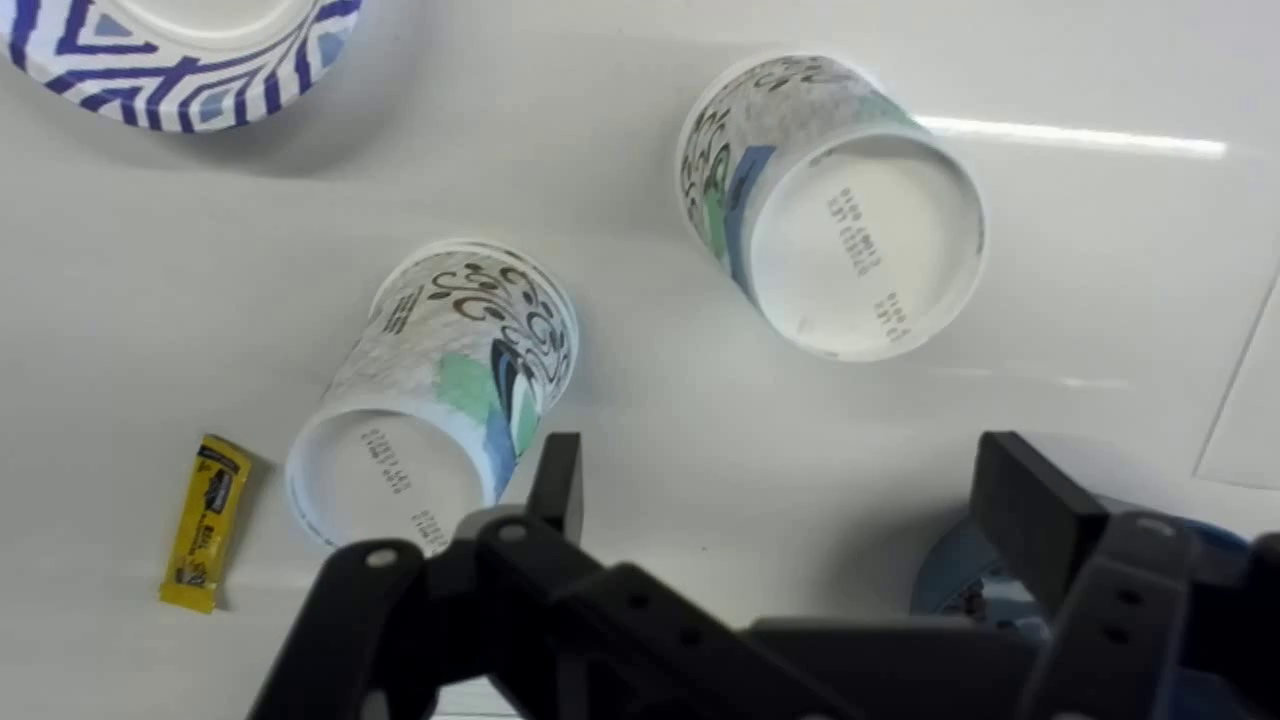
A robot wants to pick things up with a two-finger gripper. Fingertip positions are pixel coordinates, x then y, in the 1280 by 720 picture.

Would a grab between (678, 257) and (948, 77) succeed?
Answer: Yes

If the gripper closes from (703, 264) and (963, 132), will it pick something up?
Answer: Yes

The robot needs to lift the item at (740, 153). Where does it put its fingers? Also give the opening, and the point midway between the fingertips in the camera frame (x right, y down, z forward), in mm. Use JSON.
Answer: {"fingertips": [[723, 306], [949, 105]], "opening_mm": 83, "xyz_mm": [54, -45, 213]}

